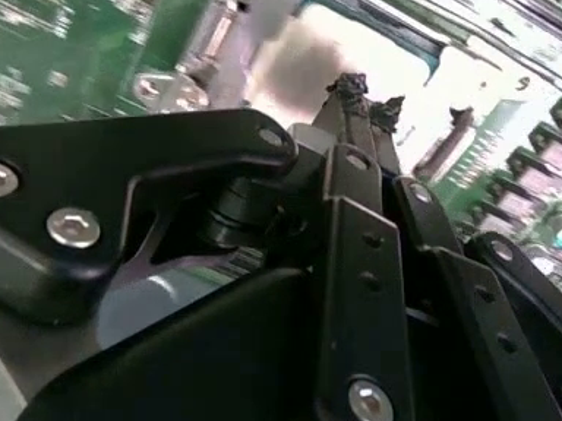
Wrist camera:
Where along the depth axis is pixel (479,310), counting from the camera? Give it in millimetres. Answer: Estimated at 87 mm.
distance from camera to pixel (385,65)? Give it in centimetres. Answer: About 15.4 cm.
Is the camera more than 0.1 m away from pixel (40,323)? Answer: Nope.
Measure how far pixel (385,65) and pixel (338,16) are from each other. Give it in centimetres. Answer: It's about 1.9 cm.
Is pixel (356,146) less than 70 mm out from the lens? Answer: Nope.
